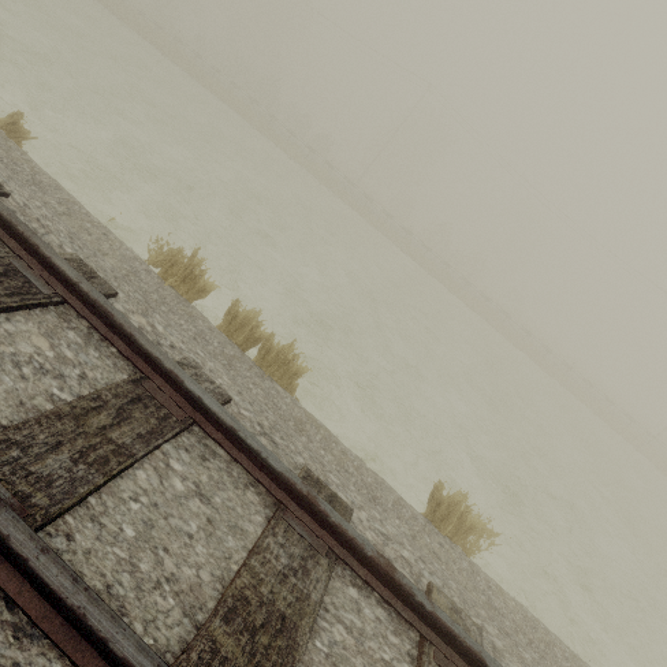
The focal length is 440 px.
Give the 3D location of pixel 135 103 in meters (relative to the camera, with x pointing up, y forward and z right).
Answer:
(8.34, 15.88, -7.10)

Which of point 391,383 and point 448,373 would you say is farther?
point 448,373

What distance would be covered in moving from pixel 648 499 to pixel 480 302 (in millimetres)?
15250

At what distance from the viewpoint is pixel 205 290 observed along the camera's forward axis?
5.33 metres

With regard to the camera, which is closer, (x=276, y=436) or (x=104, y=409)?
(x=104, y=409)

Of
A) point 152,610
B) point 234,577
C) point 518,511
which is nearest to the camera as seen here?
point 152,610

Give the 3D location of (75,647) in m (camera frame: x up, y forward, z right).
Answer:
(-1.29, 1.87, -1.06)

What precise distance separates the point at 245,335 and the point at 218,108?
88.2 feet

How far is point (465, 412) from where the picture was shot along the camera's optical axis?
12713 millimetres

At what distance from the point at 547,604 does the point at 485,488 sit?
2426mm

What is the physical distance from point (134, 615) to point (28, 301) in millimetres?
2269

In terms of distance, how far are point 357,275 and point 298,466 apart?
1399cm

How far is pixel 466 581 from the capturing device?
171 inches

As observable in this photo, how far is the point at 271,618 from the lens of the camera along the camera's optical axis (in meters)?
2.53

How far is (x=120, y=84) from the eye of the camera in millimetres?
16508

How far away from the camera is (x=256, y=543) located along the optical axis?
9.40ft

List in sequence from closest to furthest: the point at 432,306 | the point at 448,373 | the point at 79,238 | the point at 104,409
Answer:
the point at 104,409, the point at 79,238, the point at 448,373, the point at 432,306

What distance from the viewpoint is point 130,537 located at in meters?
2.44

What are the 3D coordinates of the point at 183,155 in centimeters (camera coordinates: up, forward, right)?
(601, 1474, -499)

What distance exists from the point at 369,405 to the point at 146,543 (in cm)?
668

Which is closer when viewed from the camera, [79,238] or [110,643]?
[110,643]
